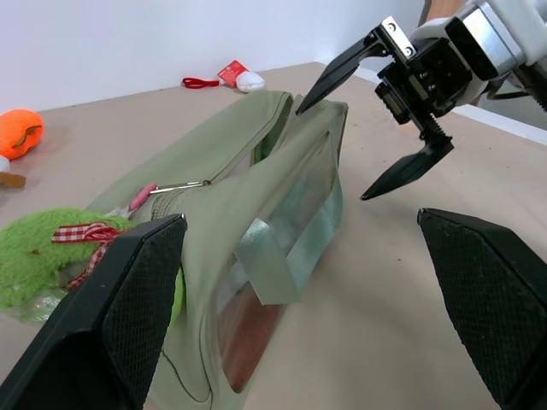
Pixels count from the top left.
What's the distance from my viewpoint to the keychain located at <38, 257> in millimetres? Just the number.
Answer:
133
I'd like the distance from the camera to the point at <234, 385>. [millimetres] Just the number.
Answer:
230
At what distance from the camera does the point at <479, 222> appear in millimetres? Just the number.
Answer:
81
